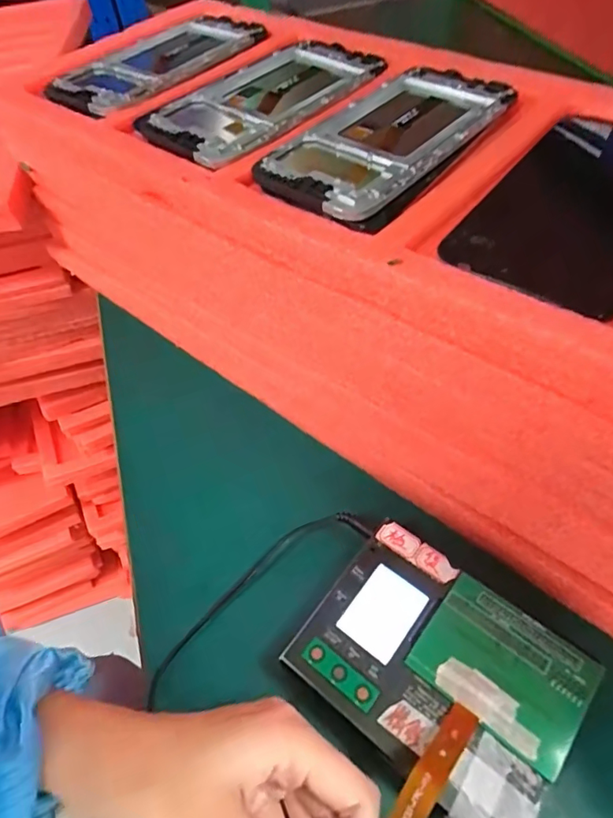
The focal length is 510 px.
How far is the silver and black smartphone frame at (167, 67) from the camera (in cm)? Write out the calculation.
Edge pixels: (68, 108), (258, 23)
Actual span ~ 14.8 cm
Apparent span = sqrt((258 - 68)**2 + (108 - 23)**2) = 208 px
Distance from the camera = focal length * actual span / apparent span = 510 * 14.8 / 208 = 36.3 cm
